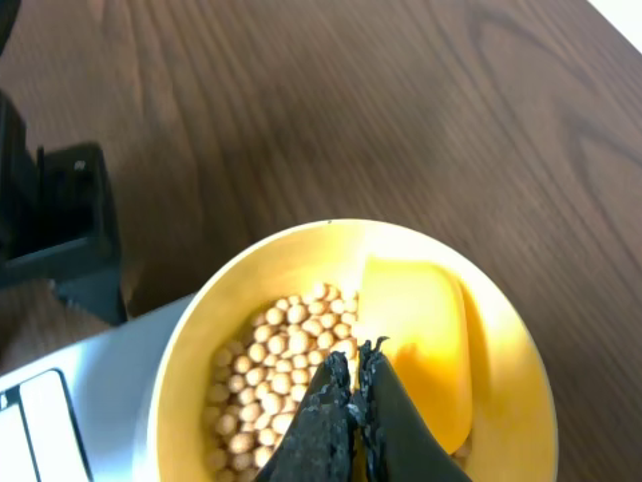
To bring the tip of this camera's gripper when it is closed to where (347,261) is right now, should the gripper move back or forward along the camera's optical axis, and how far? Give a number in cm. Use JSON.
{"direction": "forward", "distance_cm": 5.9}

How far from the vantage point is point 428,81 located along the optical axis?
0.945ft

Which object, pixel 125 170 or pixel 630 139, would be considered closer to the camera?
pixel 125 170

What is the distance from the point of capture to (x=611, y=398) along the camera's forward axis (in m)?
0.217

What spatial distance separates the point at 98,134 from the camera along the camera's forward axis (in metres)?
0.250

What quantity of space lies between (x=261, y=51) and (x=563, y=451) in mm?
287

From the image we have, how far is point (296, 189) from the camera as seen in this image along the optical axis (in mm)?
247

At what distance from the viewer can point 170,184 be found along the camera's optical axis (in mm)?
242

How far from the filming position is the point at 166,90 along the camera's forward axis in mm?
266

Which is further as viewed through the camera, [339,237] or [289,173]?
[289,173]

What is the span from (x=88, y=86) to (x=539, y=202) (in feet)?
0.919

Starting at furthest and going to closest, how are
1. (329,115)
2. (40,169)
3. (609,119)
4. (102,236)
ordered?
(609,119)
(329,115)
(40,169)
(102,236)

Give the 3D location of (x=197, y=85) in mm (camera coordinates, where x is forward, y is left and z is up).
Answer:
(270, 76, 96)

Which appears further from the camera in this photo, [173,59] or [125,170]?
[173,59]

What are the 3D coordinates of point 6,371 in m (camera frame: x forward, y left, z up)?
(0.198, 0.140, -0.058)

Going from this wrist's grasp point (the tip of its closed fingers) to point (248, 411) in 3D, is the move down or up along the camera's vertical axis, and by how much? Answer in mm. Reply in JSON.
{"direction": "down", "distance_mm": 21}

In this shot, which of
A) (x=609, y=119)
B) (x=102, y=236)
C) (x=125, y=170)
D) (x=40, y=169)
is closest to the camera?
(x=102, y=236)

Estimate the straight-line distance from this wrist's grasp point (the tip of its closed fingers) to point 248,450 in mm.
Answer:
60

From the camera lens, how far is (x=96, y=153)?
16.4cm

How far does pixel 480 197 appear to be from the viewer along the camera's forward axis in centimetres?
25.6

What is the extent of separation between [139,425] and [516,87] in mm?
299

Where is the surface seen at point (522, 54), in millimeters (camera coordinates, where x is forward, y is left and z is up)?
(307, -147, 136)

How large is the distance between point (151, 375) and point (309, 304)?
0.248ft

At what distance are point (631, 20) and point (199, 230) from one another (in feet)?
1.158

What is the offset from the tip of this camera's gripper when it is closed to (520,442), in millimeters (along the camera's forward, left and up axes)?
(30, -55, -25)

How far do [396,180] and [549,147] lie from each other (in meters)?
0.109

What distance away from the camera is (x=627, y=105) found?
0.975 feet
